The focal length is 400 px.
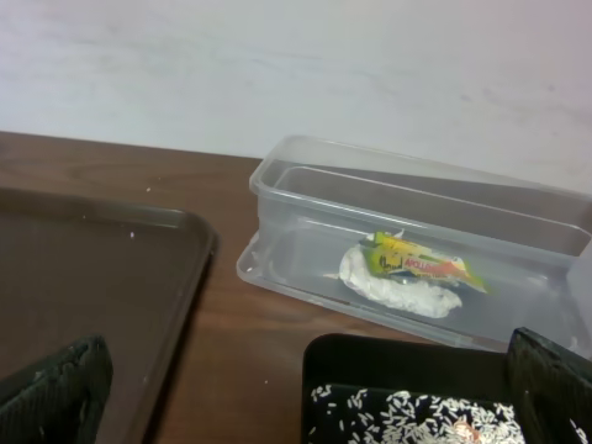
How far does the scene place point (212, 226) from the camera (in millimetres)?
442

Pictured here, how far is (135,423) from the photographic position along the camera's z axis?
24.2 cm

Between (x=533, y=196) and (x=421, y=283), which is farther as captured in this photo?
(x=533, y=196)

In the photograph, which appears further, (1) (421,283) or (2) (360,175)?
(2) (360,175)

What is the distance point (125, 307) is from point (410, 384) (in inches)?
8.91

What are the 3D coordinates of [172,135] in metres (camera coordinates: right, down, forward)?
(-0.185, -0.130, 0.599)

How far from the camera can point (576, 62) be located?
530 millimetres

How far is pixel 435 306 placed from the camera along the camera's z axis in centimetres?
34.6

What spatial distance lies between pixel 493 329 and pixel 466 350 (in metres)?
0.092

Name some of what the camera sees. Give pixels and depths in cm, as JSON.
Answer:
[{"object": "wrapper", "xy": [421, 262], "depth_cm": 33.9}, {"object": "tissue", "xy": [402, 286], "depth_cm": 34.7}]

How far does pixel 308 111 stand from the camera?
0.577 meters

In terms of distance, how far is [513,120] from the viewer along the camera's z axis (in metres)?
0.576

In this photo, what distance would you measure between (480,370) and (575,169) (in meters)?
0.498

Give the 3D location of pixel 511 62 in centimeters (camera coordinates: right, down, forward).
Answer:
(29.1, -21.6, 53.2)

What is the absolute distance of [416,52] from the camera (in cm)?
53.0

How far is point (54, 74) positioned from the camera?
553 mm

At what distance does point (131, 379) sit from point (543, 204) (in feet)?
1.329

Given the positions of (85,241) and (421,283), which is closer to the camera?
(421,283)
